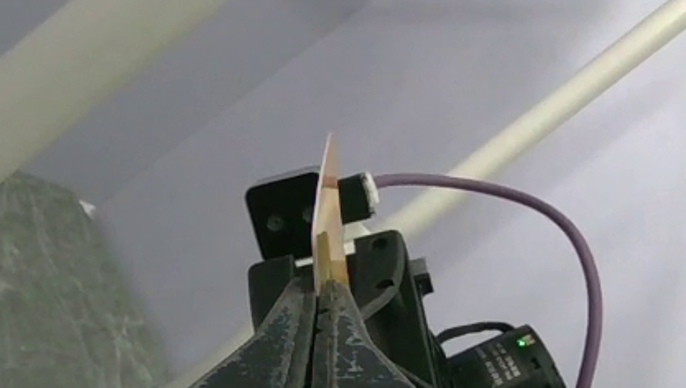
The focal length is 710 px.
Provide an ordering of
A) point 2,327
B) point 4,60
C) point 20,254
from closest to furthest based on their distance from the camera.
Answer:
1. point 4,60
2. point 2,327
3. point 20,254

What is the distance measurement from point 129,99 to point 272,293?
0.67 meters

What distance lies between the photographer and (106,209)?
3.489ft

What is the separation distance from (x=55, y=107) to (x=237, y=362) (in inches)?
4.77

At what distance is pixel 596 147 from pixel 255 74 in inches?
18.75

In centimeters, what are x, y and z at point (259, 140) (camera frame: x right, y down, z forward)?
(-12.0, -7.6, 102.3)

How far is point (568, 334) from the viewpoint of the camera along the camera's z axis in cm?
84.9

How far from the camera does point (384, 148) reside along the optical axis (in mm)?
970

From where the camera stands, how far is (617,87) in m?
0.92

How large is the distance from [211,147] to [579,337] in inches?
22.39

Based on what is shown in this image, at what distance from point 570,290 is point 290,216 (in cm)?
60.4

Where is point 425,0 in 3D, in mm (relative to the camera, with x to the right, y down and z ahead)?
(116, -272, 1007)

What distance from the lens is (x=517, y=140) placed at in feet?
1.76

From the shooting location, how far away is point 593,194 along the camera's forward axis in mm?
892

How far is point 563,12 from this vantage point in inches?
37.50

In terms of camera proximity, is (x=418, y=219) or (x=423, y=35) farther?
(x=423, y=35)

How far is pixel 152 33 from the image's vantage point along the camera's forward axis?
18.7 centimetres

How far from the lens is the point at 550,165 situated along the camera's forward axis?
0.91 meters

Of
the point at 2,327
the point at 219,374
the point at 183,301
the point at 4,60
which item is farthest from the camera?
the point at 183,301

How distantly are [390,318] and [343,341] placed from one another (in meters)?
0.18

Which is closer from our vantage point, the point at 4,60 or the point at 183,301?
the point at 4,60

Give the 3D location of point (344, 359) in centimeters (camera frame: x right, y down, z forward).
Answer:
(0.0, 2.3, 9.7)

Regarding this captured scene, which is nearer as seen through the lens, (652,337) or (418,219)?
(418,219)
